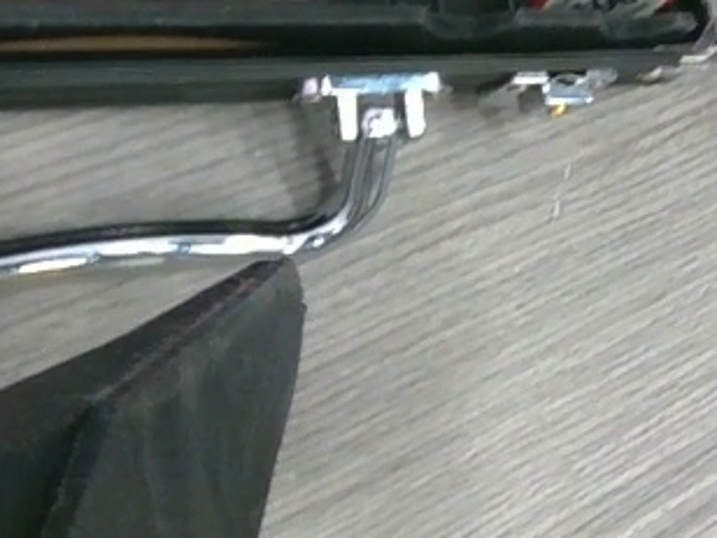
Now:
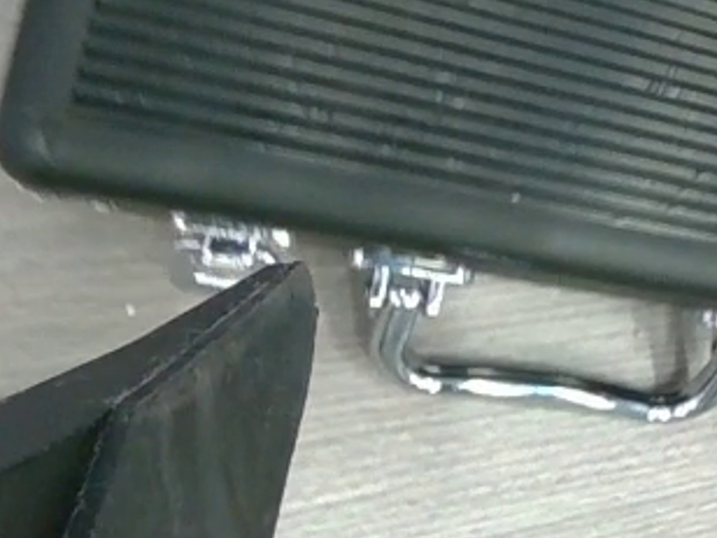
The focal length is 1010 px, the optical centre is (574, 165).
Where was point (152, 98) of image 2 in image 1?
out of view
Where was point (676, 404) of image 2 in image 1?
[316, 225]
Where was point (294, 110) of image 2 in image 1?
out of view
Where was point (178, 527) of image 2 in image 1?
on the gripper
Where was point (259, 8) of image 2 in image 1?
out of view
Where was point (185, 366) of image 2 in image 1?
on the gripper
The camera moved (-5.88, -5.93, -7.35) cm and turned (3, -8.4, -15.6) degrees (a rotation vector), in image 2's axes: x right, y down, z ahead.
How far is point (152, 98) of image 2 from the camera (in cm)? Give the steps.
Match in image 1: out of view, so can't triangulate
Depth by eye ~ 21.2 cm
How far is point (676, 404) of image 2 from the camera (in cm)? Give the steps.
Match in image 1: (316, 225)
Lens distortion: small
Without the rotation = (316, 225) rotated by (-3, 8.4, 15.6) degrees = (453, 225)
Parallax in x = 453 - 676 = -223 px
Pixels from centre = 453 - 574 = -121 px
Depth = (focal length * move right - pixels from centre * move ahead) / parallax = (1010 * (-5.88) - (-121) * (-7.35)) / (-223) = (-5938.8 - 889.35) / (-223) = -6828.15 / (-223) = 30.6 cm
